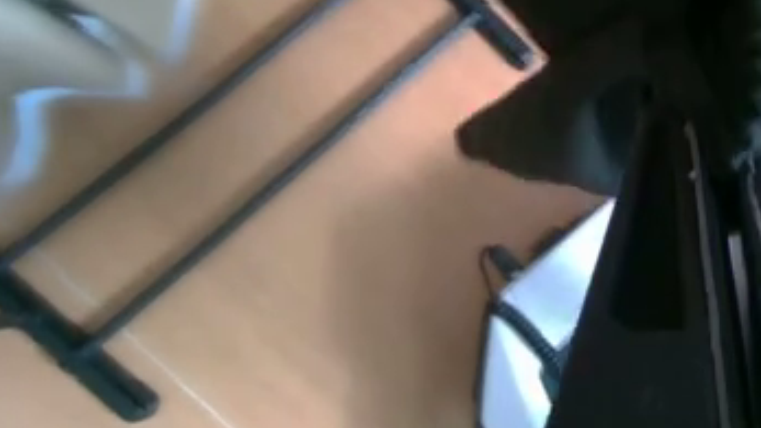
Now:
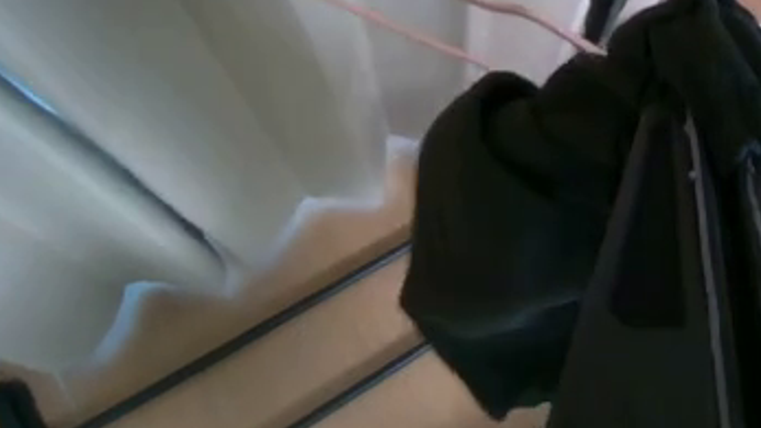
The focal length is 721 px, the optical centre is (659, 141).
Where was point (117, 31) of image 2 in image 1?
out of view
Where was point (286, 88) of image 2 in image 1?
out of view
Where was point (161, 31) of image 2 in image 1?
out of view
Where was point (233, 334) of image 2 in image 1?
[156, 128]
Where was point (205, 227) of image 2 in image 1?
[66, 2]
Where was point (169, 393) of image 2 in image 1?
[107, 195]
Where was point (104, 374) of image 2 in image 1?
[28, 187]
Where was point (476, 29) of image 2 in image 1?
out of view
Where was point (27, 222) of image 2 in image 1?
out of view
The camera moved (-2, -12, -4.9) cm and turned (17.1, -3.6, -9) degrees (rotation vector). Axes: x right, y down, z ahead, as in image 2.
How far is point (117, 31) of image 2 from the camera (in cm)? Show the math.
Match in image 1: out of view, so can't triangulate
Estimated depth ≈ 60.2 cm
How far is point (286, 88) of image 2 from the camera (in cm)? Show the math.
Match in image 1: out of view, so can't triangulate
Estimated depth ≈ 84.9 cm
